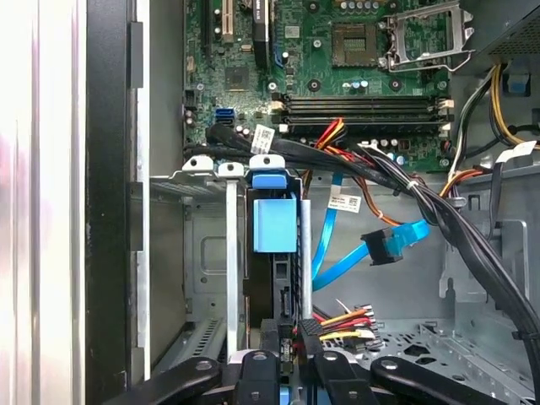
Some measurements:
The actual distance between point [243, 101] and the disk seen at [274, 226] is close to 179 millimetres.
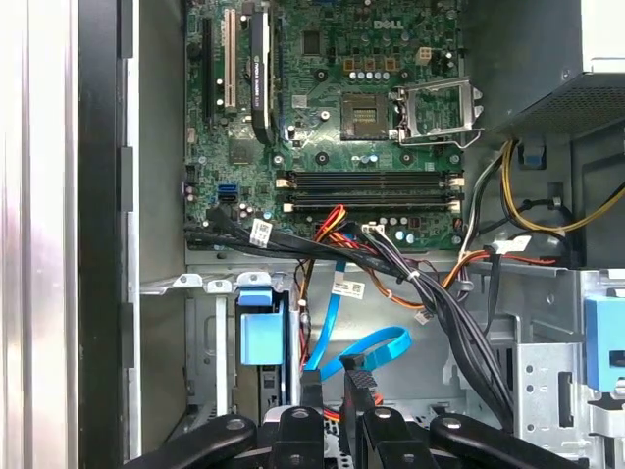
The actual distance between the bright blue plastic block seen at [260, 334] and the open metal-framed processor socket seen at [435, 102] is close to 262 millimetres.
